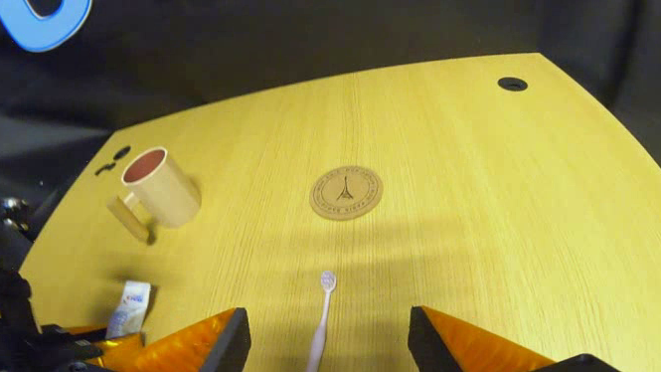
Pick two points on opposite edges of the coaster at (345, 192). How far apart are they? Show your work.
Physical size ~ 8.9 cm
Edge pixels: (310, 193), (382, 193)
Size in the image = 382 - 310 = 72 px
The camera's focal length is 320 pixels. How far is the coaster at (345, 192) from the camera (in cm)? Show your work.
Distance = focal length * physical size / size in the image = 320 * 8.9 / 72 = 39.6 cm
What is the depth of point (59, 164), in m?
0.703
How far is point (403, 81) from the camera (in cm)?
55.6
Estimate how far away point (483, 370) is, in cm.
7.7
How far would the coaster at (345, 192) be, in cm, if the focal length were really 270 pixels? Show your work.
Distance = focal length * physical size / size in the image = 270 * 8.9 / 72 = 33.4 cm
